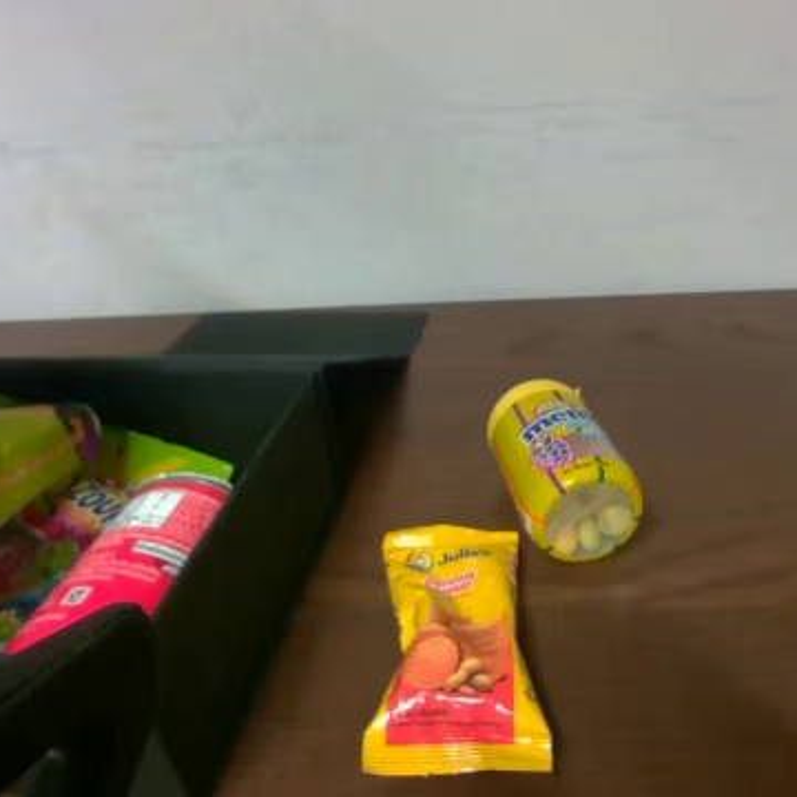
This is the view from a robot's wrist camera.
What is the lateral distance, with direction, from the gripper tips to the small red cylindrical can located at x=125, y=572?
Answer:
Left by 13.1 centimetres.
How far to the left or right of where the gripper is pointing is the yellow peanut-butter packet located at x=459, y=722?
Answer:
Left by 1.1 centimetres.
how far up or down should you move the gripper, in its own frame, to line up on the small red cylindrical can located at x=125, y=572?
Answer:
Down by 9.2 centimetres.
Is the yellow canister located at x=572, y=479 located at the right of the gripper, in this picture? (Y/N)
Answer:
Y.
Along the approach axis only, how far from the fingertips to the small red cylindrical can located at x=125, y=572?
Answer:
13.3 centimetres.
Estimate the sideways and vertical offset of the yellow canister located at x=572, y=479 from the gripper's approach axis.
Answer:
Right by 3.5 centimetres / down by 9.1 centimetres.
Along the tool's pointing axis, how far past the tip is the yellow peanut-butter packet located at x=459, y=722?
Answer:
10.7 centimetres.
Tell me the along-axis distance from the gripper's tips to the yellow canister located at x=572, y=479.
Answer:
19.7 centimetres.
